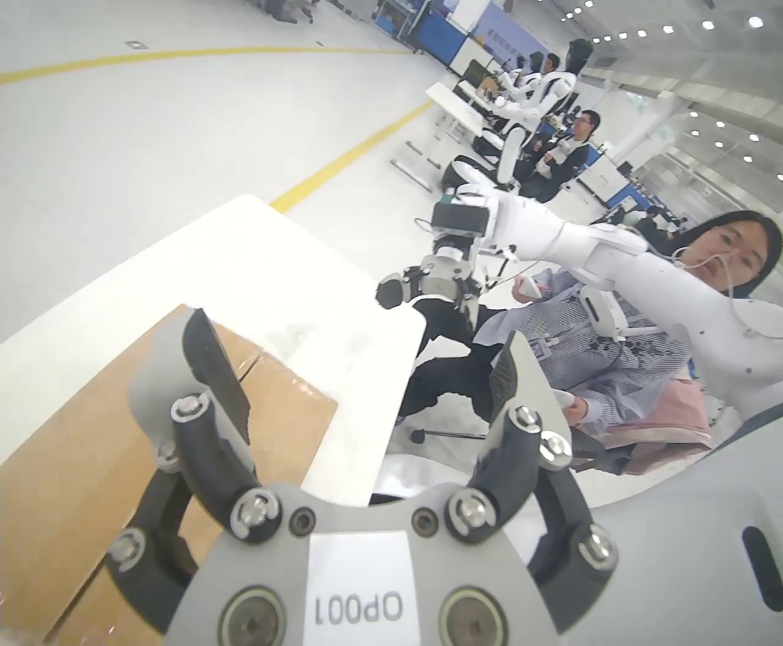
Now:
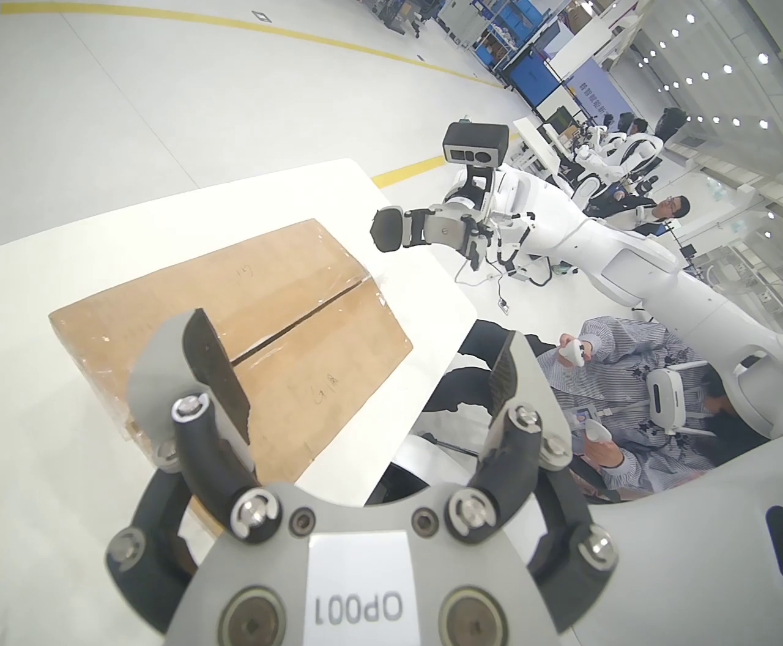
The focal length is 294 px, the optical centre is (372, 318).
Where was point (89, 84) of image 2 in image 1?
out of view
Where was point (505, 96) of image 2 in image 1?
[416, 62]
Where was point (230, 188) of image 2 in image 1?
[103, 283]
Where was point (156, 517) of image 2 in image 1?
on the gripper
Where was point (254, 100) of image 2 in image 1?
[147, 138]
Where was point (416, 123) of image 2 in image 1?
[331, 113]
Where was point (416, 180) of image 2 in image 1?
[345, 174]
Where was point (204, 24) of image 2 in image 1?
[75, 73]
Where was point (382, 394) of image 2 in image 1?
[335, 456]
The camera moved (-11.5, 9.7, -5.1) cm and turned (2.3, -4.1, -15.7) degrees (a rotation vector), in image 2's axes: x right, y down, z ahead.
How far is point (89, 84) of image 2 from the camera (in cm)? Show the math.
Match in image 1: out of view, so can't triangulate
Depth by eye ≈ 110.4 cm
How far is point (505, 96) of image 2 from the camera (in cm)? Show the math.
Match in image 1: (416, 62)
Lens distortion: too large to triangulate
Depth by eye ≈ 581.4 cm
